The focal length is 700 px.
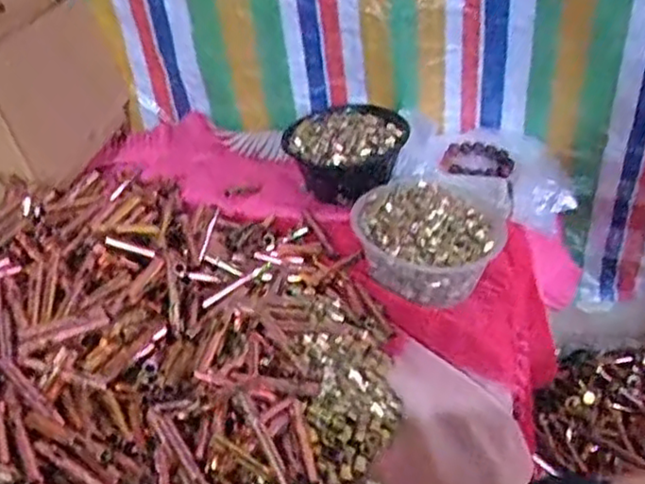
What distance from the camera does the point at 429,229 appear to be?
0.726 metres

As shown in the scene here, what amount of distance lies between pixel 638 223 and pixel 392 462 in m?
0.675

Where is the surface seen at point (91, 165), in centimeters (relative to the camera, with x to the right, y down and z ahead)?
(-31.6, -10.4, 95.1)

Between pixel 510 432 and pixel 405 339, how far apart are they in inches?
5.63

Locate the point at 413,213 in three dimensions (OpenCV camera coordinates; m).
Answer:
(0.097, -0.031, 0.751)

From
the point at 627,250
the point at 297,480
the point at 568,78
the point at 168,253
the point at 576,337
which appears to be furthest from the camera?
the point at 576,337

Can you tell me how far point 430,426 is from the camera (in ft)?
1.984

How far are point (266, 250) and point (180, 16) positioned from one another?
1.296 feet

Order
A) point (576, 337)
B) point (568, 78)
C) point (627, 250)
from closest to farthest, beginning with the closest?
point (568, 78) → point (627, 250) → point (576, 337)

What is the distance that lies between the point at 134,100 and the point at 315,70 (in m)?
0.291

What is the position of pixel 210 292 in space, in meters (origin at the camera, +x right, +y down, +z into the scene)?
(-0.120, 0.054, 0.746)

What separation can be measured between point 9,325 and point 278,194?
422 mm

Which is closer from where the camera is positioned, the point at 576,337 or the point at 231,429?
the point at 231,429

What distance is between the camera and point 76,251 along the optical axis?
2.290ft

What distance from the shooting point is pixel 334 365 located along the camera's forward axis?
66.8 centimetres

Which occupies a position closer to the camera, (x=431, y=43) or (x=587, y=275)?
(x=431, y=43)

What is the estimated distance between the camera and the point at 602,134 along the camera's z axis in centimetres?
99.8

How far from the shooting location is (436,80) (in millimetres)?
984

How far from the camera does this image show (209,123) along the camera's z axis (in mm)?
1062

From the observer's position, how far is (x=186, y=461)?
541 mm

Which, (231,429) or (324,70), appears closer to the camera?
(231,429)

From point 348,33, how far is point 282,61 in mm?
103

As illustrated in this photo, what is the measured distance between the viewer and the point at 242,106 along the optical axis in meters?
1.044
